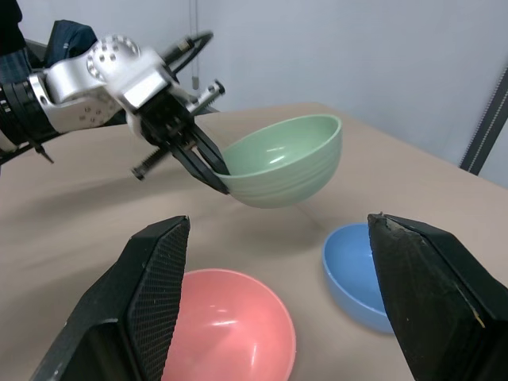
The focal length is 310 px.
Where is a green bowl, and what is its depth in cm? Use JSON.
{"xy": [304, 156], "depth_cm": 26.9}
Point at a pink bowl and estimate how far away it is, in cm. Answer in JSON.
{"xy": [233, 335], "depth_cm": 28.3}
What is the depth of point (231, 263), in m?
0.358
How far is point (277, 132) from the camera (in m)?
0.385
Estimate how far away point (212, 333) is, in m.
0.284
